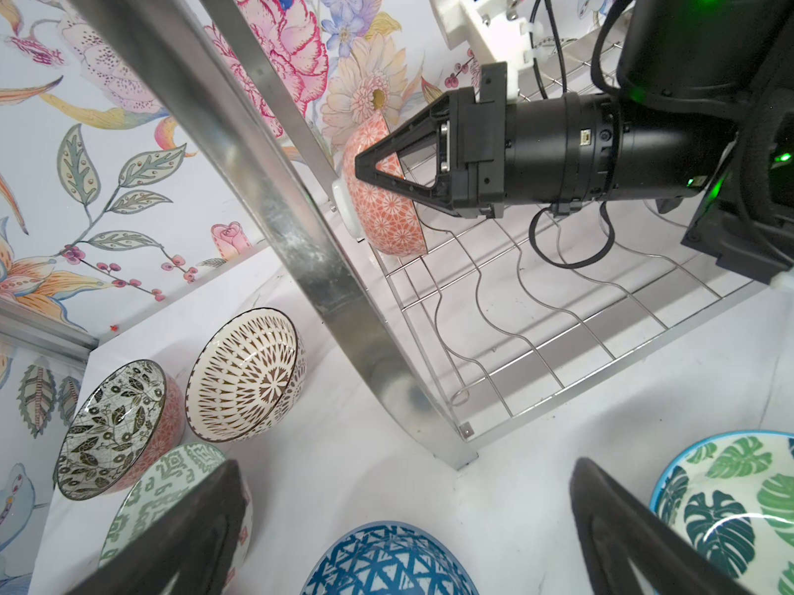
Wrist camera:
- Suppose the leaf bowl at (126, 426) gets bumped rightward in the photo. Does that move it toward the centre?
= yes
- Suppose another picture is butted against this photo's left edge. Is the leaf bowl at (126, 426) nearer that shared border than the opposite edge?
= yes
